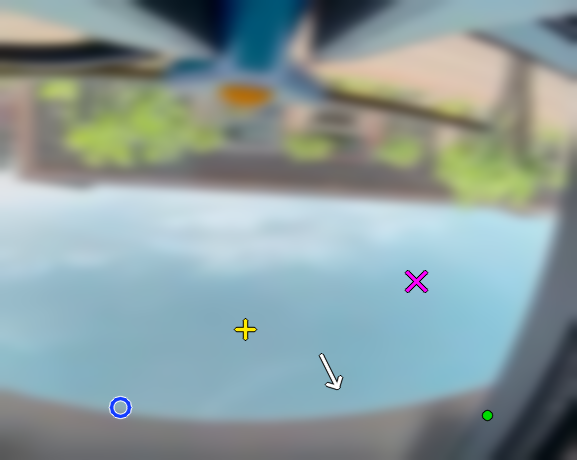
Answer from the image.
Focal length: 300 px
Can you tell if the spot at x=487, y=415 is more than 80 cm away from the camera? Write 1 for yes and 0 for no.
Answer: 0
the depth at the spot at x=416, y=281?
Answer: 39.3 cm
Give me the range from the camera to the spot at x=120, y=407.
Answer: 33.5 cm
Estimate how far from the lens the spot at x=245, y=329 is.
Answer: 35.7 cm
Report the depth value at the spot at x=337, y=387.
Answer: 40.4 cm
